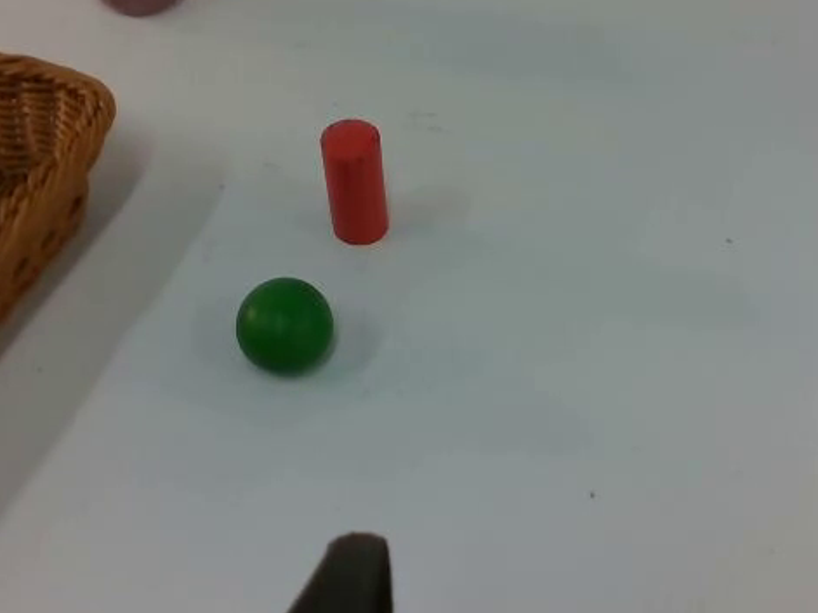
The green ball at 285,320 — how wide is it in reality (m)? 0.043 meters.
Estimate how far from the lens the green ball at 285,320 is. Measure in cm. 47.1 centimeters.
